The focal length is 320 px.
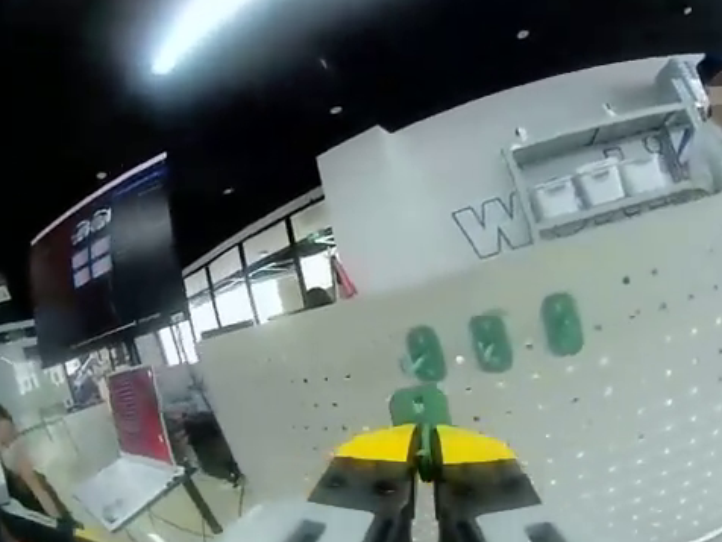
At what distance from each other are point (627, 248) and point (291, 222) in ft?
14.08

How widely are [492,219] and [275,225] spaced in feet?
9.87

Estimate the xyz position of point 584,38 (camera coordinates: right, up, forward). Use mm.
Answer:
(1661, 1918, 1583)

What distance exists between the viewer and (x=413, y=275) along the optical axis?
2.74 m

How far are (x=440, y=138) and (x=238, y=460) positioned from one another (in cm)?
286.3

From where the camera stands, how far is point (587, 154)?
1979 millimetres

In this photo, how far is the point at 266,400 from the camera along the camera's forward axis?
1.095ft

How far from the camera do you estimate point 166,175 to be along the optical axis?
57.1 centimetres

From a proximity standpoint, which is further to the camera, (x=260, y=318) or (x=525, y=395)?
(x=260, y=318)

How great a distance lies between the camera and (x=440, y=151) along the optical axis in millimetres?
2687

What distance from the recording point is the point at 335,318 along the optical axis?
27.3cm

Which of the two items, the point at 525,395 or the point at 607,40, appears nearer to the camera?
the point at 525,395

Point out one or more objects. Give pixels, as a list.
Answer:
- green hook (420, 406)

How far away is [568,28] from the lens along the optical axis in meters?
1.52

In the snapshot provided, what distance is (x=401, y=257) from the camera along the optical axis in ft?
9.10

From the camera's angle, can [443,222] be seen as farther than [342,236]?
No

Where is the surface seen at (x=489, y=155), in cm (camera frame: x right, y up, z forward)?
(106.8, 100.6, 247.3)

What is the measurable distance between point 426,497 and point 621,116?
242.0 centimetres
